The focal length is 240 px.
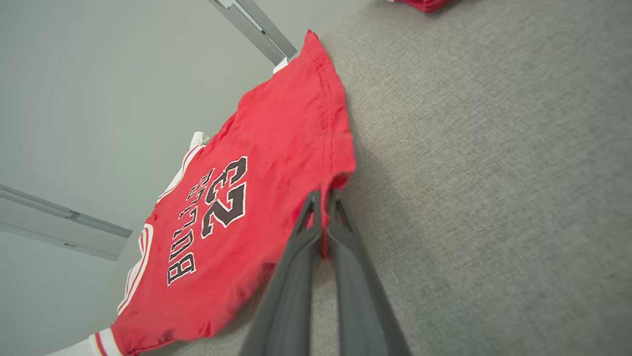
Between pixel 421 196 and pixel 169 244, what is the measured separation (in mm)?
331

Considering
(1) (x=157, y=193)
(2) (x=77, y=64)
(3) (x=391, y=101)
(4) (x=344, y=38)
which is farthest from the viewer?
(1) (x=157, y=193)

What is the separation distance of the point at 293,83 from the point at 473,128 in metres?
0.210

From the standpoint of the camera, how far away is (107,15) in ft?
1.833

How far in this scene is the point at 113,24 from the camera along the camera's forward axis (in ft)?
1.880

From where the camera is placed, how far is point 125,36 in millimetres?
594

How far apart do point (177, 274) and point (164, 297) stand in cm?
2.9

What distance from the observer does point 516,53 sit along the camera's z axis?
0.450 ft

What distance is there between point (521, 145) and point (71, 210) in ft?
4.424

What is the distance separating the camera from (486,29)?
0.157 metres

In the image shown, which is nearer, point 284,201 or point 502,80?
point 502,80

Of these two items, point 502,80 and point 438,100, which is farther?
point 438,100

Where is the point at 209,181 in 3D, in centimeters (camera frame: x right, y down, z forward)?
(-14.5, 0.6, 33.2)

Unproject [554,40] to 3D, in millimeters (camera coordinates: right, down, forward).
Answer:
(132, -75, 126)

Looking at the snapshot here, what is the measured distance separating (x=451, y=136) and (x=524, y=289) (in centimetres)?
8.4

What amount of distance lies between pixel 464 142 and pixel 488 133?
0.012 meters

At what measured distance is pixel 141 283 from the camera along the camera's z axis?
33.3 cm

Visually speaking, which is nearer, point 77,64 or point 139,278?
point 139,278

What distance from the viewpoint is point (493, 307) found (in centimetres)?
10.2

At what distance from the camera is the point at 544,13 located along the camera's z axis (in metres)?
0.135

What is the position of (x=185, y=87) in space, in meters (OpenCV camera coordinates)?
(-0.377, -0.262, 0.703)

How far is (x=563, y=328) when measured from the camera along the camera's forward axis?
0.086 metres

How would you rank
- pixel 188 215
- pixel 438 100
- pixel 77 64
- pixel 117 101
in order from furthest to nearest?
pixel 117 101, pixel 77 64, pixel 188 215, pixel 438 100
